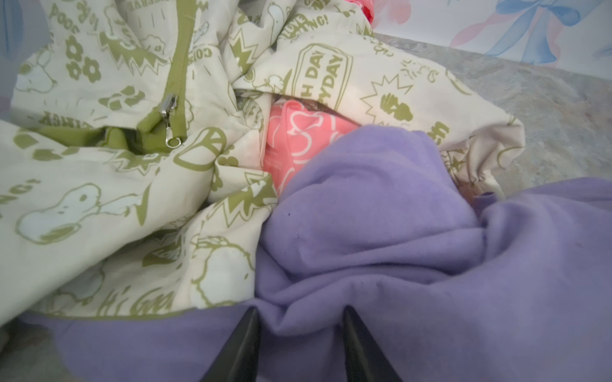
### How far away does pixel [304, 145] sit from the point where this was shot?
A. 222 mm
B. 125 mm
B

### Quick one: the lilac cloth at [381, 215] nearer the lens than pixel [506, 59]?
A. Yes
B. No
A

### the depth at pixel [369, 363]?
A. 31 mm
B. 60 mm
B

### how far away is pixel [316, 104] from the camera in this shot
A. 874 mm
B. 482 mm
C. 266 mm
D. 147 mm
D

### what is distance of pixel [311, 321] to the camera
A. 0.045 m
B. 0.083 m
B

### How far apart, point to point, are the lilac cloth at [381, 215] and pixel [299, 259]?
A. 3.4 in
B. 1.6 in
B

